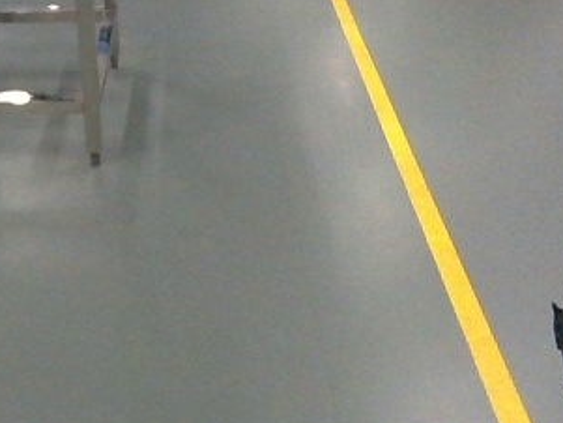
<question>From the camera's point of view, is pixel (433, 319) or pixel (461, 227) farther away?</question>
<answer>pixel (461, 227)</answer>
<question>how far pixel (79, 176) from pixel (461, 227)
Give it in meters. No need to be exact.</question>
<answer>0.9</answer>
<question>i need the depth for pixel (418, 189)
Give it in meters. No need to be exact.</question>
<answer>1.9</answer>
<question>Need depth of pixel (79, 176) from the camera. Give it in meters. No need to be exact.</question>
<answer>1.8</answer>
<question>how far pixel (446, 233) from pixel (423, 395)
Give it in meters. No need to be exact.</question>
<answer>0.5</answer>
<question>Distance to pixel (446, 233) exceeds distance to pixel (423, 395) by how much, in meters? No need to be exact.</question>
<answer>0.4</answer>
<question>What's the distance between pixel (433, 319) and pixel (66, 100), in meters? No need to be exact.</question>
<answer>1.0</answer>
